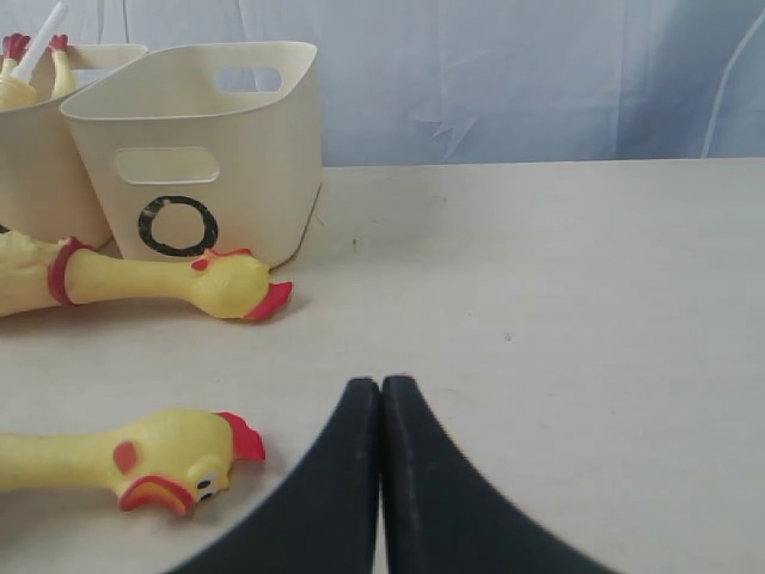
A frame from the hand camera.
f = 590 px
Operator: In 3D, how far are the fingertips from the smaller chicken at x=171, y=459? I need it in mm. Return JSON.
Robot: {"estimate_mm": 224}
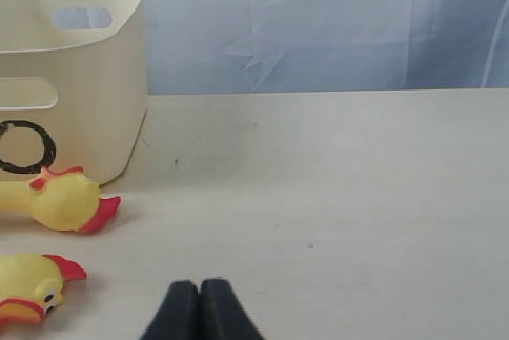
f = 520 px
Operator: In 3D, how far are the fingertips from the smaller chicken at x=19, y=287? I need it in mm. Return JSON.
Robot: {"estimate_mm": 253}
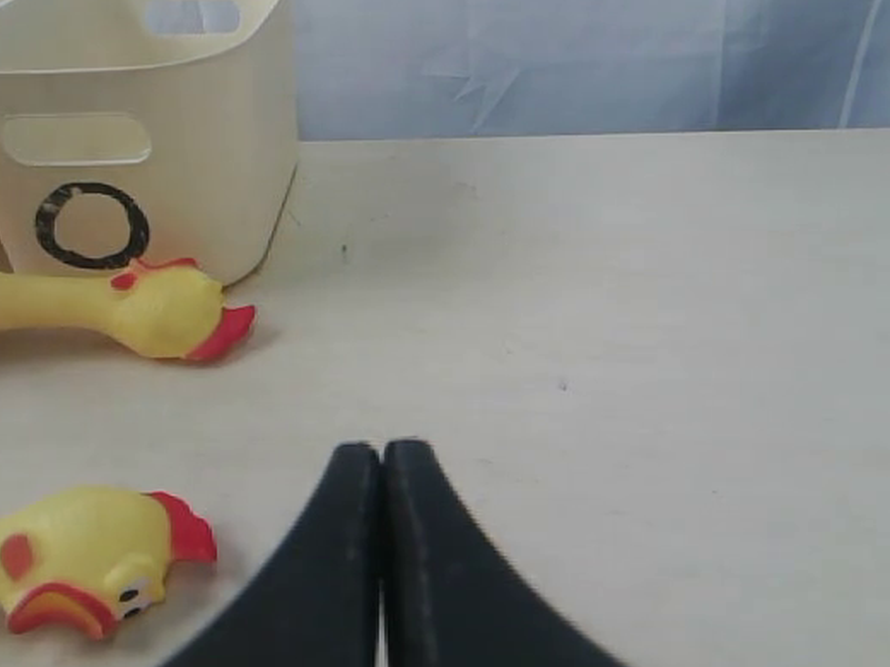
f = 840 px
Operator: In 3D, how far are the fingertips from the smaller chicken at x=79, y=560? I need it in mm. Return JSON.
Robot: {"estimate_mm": 224}
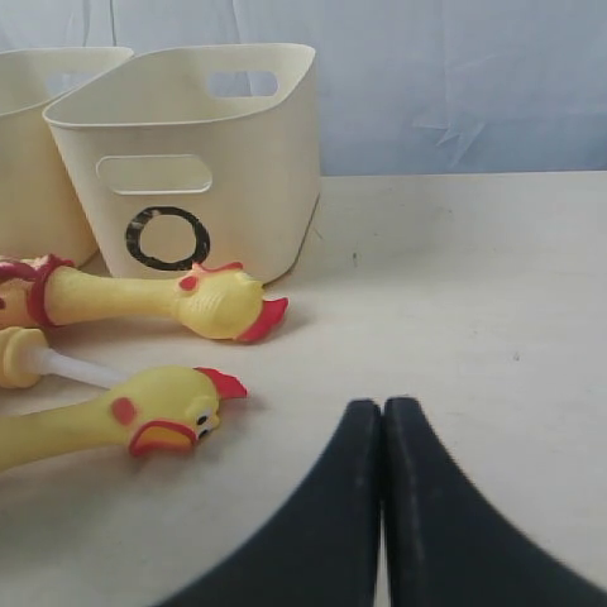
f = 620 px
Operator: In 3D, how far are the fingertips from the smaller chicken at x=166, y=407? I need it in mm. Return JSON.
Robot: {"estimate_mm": 253}
